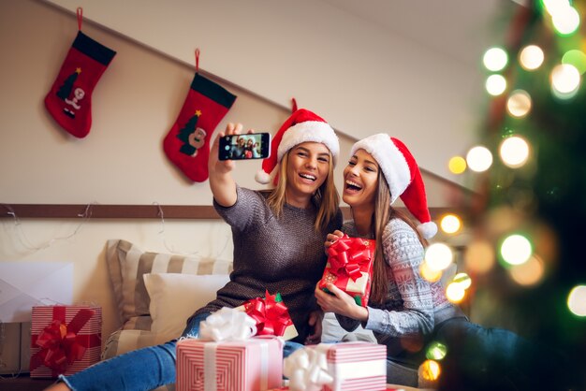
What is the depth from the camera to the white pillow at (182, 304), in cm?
217.8
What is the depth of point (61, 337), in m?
2.236
